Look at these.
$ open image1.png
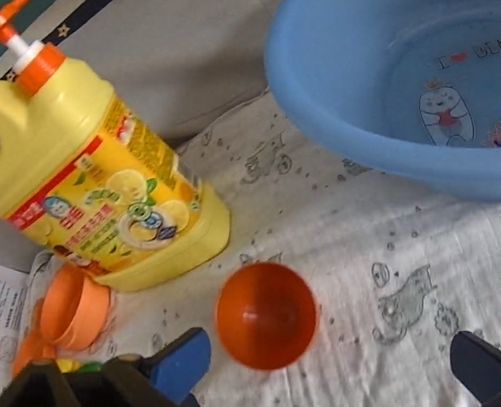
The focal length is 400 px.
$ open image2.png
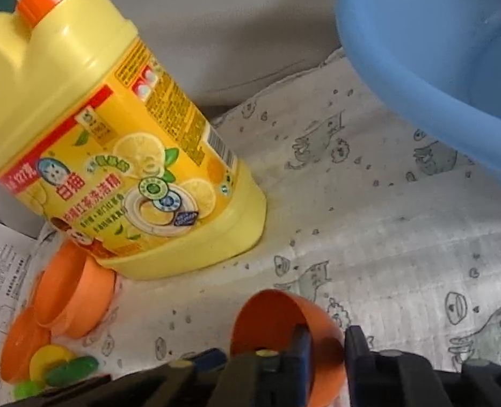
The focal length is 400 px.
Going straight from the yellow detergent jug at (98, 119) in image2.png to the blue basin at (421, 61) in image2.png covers 17.3 centimetres.
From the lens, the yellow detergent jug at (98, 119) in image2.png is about 18.9 centimetres away.
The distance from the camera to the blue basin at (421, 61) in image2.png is 19.8 centimetres.
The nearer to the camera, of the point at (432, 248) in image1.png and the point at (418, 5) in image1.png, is the point at (432, 248) in image1.png.
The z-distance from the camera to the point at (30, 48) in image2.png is 16.7 centimetres.
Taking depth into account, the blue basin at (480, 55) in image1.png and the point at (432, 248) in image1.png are 17.4 centimetres apart.
